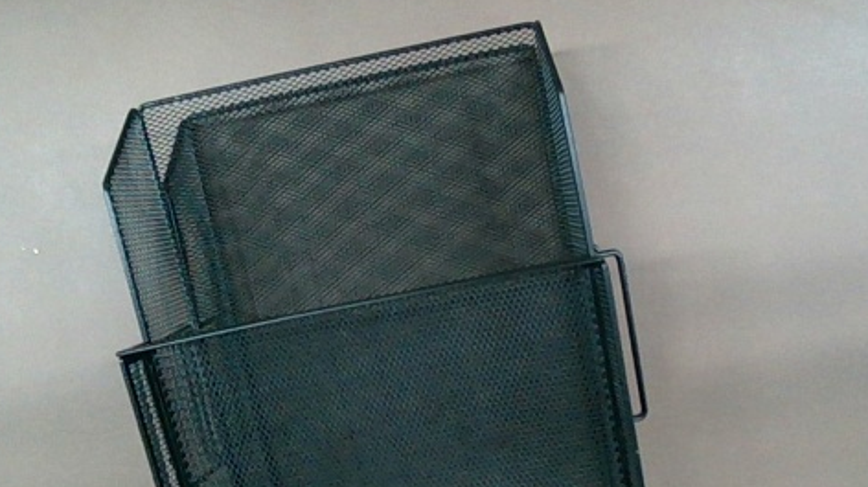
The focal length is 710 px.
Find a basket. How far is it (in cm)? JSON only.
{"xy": [379, 390], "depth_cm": 50.6}
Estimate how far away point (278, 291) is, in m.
0.501
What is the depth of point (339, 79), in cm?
47.8
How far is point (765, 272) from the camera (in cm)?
49.0
